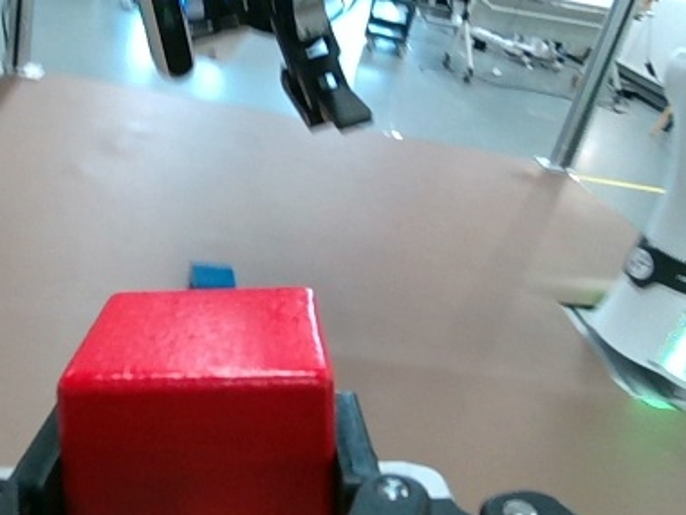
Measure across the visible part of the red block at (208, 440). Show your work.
Physical span ~ 5.0 cm
Edges: (62, 440), (333, 440)
Apparent span = 333 - 62 = 271 px
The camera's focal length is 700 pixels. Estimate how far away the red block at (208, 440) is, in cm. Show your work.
Distance from the camera = focal length * physical span / apparent span = 700 * 5.0 / 271 = 12.9 cm
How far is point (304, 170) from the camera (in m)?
1.275
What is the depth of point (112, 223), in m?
0.963
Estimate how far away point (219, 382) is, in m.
0.128
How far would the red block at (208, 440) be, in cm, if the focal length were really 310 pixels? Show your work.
Distance from the camera = focal length * physical span / apparent span = 310 * 5.0 / 271 = 5.7 cm
